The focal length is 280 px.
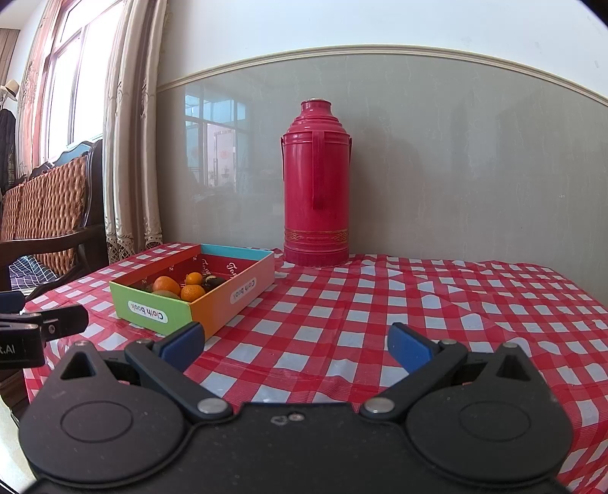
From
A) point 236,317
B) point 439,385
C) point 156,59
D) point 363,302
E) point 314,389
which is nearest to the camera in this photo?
point 439,385

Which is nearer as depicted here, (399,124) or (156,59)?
(399,124)

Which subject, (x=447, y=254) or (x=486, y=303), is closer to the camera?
(x=486, y=303)

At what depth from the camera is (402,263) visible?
562 mm

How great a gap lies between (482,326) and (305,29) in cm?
75.4

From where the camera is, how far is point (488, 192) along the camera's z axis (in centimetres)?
53.0

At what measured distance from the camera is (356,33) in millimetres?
526

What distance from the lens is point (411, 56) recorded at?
500 millimetres

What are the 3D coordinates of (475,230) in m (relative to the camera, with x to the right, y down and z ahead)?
(0.413, -0.060, 0.559)

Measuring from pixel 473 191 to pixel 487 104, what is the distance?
0.717ft

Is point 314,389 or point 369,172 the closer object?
point 314,389

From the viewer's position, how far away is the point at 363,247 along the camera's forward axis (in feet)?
2.14

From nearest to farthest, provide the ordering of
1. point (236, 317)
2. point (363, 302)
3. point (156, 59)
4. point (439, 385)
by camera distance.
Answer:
point (439, 385) < point (236, 317) < point (363, 302) < point (156, 59)

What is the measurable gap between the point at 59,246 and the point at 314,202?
72.4 centimetres

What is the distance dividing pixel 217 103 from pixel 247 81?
105 millimetres

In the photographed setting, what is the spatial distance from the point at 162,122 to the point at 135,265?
477 mm

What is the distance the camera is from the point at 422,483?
0.03 m

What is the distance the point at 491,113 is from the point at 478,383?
687mm

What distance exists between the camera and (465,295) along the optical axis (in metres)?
0.38

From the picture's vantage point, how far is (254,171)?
69.0cm

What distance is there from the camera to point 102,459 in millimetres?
32

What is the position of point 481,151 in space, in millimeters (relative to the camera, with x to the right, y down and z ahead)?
(419, -240, 511)

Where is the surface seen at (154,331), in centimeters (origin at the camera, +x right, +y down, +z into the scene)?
(-17.3, 9.0, 30.4)
